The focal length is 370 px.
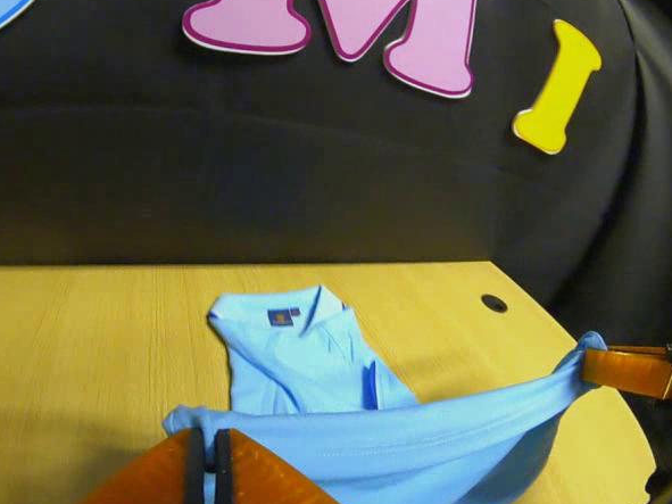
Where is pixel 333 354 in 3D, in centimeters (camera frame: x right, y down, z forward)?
(0.2, 12.5, 38.3)

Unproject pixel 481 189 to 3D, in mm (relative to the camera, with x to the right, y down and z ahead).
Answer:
(242, -113, 552)

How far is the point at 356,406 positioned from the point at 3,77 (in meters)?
0.47

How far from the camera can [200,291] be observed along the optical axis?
0.42 meters

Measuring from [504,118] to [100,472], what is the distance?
65.4 cm

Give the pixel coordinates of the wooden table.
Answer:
(22, 390)

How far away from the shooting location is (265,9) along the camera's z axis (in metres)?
0.25

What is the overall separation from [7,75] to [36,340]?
305mm

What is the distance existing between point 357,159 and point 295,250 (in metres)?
0.17

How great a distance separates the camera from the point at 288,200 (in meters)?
0.42

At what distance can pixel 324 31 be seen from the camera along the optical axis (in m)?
0.29

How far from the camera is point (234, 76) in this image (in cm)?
28.8

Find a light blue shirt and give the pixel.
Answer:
(329,373)

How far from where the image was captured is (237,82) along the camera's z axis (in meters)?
0.29

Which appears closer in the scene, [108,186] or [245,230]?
[108,186]

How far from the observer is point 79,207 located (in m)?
0.31

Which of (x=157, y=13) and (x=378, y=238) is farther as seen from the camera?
(x=378, y=238)

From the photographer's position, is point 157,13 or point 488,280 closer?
point 157,13

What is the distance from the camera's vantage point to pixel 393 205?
501 millimetres
